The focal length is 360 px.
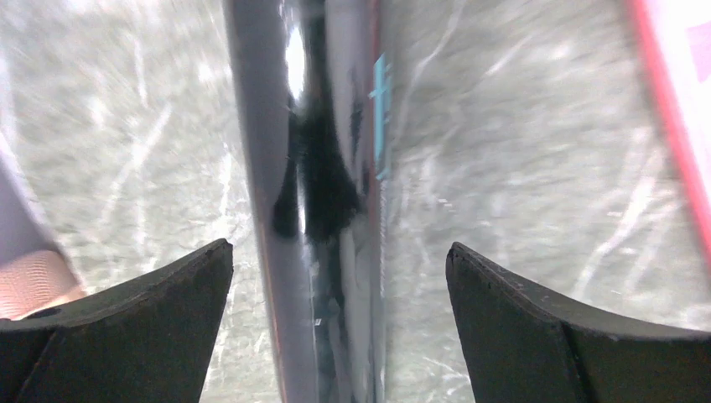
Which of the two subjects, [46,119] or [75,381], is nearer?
[75,381]

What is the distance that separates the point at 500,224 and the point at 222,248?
161mm

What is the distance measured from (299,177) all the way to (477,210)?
0.124 m

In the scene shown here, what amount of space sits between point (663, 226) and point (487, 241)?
0.104 metres

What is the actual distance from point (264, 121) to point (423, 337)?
0.194m

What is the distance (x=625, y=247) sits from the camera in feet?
0.725

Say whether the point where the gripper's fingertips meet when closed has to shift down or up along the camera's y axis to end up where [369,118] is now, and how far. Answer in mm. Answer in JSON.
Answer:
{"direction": "up", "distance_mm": 49}

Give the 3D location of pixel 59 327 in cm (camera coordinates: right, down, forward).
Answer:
(-5.1, 2.1, 6.1)

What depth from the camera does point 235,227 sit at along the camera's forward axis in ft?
0.741

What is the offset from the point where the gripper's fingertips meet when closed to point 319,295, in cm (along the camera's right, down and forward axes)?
(-0.9, 2.1, 0.4)

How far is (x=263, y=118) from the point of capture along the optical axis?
129 mm

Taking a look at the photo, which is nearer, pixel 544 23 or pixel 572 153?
pixel 544 23

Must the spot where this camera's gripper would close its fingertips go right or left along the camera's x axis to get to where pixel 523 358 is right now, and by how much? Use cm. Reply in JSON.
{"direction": "right", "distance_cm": 4.4}

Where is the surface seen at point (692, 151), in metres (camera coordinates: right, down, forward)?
(0.172, -0.027, 0.182)

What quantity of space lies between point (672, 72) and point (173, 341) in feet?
0.772

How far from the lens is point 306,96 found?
123 mm

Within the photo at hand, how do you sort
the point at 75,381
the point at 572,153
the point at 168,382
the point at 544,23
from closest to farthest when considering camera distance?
the point at 75,381 < the point at 168,382 < the point at 544,23 < the point at 572,153

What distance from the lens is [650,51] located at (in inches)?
6.86

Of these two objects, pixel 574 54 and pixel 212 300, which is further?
pixel 574 54

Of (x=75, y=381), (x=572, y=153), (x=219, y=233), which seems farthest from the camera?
(x=219, y=233)

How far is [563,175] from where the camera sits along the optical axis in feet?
0.671

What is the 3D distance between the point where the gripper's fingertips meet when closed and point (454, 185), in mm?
92

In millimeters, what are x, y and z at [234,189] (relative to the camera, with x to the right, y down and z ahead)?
(-72, -9, 216)

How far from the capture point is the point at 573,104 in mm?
189

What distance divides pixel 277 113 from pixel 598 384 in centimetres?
11.3

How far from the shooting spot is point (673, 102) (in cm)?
17.6

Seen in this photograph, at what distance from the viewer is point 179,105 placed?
197mm
